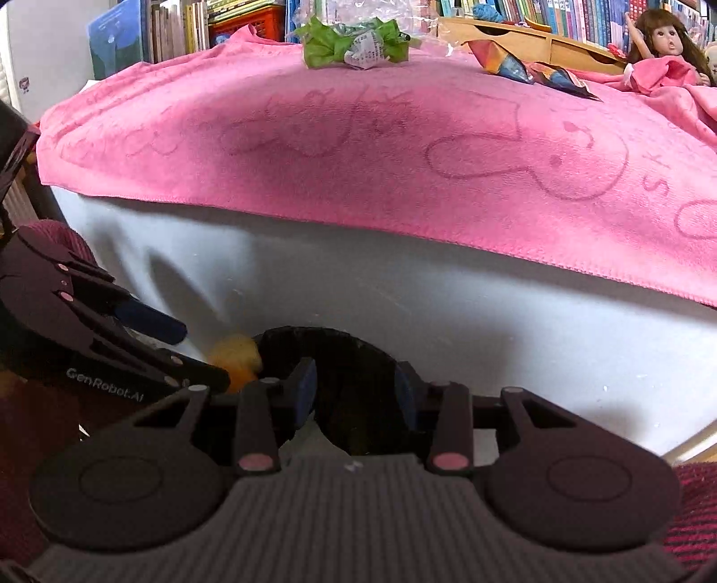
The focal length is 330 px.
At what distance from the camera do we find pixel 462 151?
145mm

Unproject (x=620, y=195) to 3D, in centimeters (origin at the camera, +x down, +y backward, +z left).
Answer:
(-4.4, -11.8, -12.7)

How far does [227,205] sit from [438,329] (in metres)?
0.208

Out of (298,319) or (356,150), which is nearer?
(356,150)

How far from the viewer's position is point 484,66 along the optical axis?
0.240 meters

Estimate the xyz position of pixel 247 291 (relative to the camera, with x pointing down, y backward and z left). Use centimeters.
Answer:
(0.5, -38.9, 13.0)

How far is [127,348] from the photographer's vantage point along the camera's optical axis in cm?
11.5

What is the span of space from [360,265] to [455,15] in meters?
0.653

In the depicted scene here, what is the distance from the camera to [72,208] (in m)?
0.504

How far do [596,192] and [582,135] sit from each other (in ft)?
0.092

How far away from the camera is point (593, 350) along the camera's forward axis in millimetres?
235

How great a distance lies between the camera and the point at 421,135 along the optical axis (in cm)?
14.9

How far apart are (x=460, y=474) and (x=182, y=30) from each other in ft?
3.147

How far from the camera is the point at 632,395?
241 millimetres

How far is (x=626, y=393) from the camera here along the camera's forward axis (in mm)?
243

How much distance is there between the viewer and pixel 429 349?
318 millimetres

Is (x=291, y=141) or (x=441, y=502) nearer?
(x=441, y=502)

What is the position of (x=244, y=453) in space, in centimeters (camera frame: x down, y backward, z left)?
(3.3, -5.7, 2.2)

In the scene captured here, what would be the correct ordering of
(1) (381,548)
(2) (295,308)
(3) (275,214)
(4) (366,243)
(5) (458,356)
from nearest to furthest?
(1) (381,548) < (3) (275,214) < (4) (366,243) < (5) (458,356) < (2) (295,308)

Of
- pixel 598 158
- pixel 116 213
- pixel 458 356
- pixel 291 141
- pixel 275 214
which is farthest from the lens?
pixel 116 213

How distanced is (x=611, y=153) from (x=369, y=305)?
0.242 m

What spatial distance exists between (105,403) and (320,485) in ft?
0.322

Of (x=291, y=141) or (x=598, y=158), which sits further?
(x=291, y=141)
